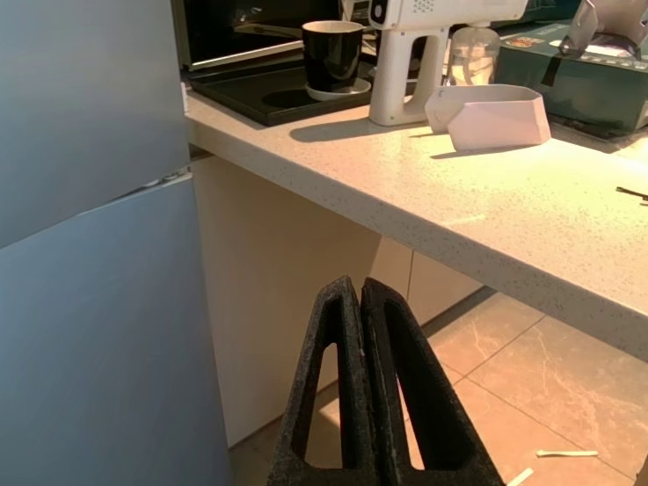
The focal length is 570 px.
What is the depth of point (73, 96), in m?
0.657
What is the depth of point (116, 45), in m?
0.663
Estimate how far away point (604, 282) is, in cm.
49.2
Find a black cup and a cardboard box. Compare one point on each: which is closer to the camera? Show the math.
Black cup: at (330, 37), depth ~ 82.6 cm
Cardboard box: at (607, 90), depth ~ 74.0 cm
Comparison: 74.0 < 82.6
Closer: cardboard box
